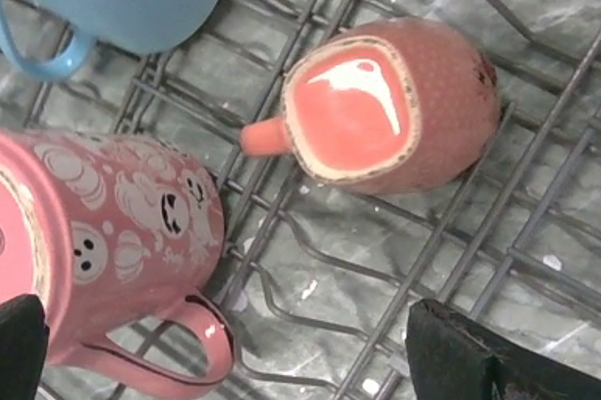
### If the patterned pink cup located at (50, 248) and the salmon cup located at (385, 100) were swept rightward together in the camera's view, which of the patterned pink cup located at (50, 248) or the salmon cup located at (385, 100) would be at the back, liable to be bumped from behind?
the patterned pink cup

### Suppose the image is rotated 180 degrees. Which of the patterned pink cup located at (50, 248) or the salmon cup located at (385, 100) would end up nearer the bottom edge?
the salmon cup

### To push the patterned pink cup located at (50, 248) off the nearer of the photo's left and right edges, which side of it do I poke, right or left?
right

